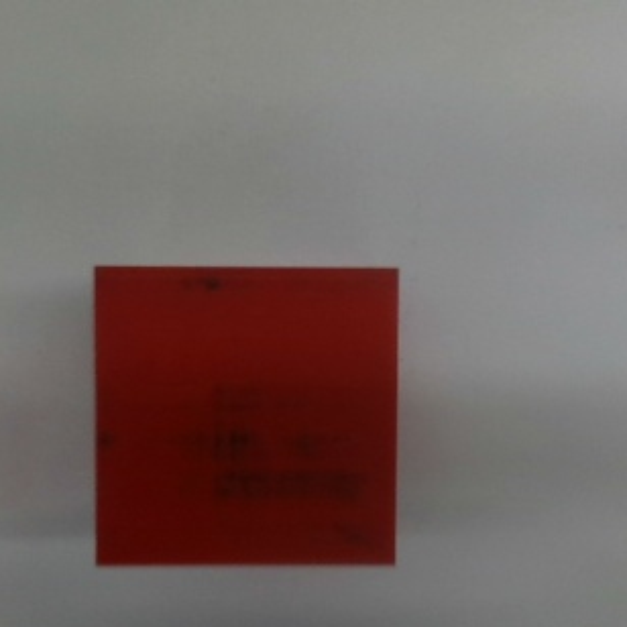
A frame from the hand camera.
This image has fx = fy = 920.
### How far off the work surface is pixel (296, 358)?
2.2 in

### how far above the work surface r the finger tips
3.6 in

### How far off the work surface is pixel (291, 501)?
2.2 in

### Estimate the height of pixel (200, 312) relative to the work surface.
2.2 in

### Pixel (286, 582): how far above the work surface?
0.0 in

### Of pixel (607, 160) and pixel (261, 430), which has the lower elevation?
Pixel (607, 160)

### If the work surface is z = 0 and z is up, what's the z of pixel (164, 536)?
2.2 in

